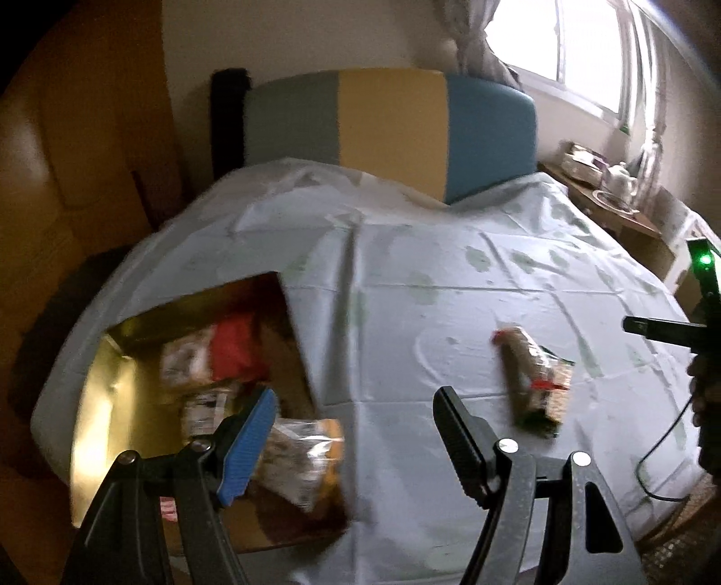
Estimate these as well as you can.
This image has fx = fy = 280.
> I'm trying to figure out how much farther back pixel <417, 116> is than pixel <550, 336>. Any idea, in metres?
0.451 metres
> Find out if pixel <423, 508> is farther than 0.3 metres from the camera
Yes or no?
no
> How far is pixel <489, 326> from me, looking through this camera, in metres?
0.316 metres
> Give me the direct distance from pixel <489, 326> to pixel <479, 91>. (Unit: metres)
0.919 metres
